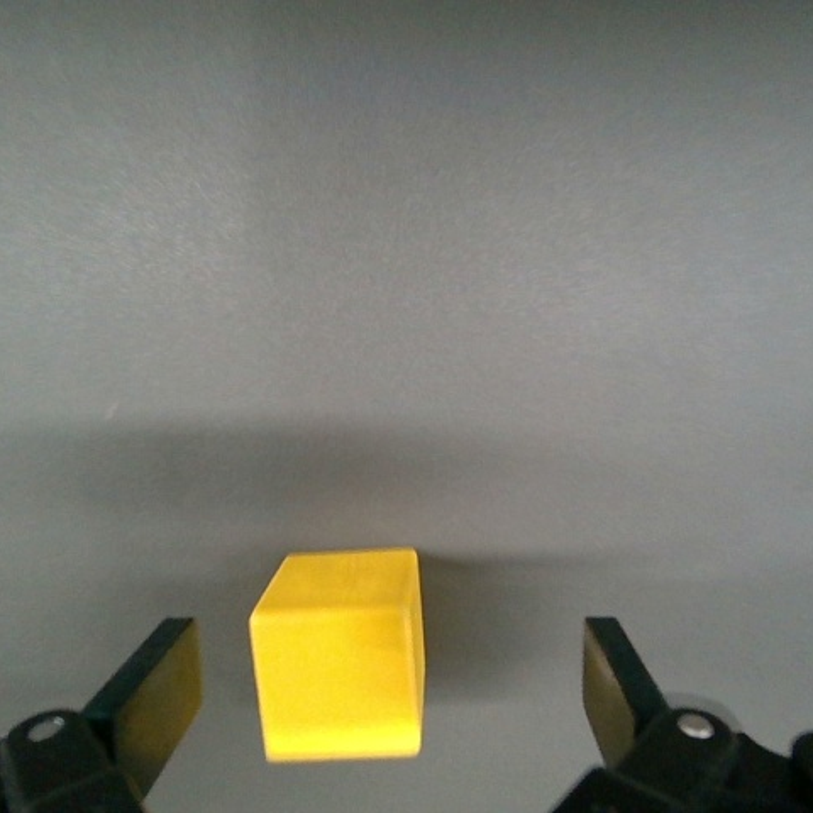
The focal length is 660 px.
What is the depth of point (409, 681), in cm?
19.1
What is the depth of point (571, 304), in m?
0.228
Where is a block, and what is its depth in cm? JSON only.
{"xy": [337, 651], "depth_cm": 18.9}
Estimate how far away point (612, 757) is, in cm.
12.6
